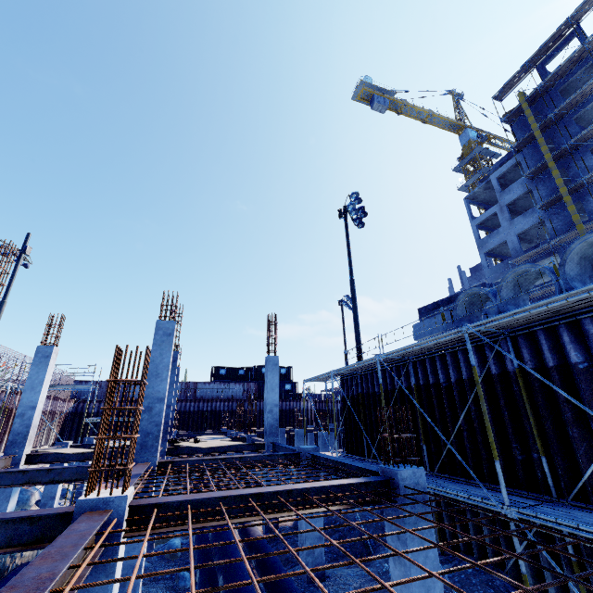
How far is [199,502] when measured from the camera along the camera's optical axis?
14.8 ft

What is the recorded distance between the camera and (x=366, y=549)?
10406mm

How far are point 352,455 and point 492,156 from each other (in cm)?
5818

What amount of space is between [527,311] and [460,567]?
214 inches

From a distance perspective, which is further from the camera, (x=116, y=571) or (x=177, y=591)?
(x=177, y=591)

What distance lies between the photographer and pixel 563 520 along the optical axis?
5312mm

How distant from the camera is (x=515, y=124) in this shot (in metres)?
33.8

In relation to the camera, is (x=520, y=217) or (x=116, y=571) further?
(x=520, y=217)

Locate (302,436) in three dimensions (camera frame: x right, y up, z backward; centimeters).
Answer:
(50, -1154, -2438)

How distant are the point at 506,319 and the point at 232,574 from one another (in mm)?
8218

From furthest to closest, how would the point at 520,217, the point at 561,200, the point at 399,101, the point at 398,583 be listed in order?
the point at 399,101
the point at 520,217
the point at 561,200
the point at 398,583

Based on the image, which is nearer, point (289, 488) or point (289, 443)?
point (289, 488)

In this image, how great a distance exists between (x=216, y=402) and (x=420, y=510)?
115 ft

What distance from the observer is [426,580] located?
4918mm

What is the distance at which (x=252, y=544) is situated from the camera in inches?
386

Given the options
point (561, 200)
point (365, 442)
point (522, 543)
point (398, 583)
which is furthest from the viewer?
point (561, 200)

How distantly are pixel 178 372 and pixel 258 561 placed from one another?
11947mm

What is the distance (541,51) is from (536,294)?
25.4 metres

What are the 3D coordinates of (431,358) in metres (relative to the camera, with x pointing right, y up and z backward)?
(4.95, -2.26, -10.88)

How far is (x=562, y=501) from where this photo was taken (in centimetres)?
655

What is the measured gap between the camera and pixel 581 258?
769cm

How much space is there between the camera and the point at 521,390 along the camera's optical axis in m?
7.78

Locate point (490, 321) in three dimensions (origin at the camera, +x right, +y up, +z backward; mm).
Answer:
(4818, -632, -7359)
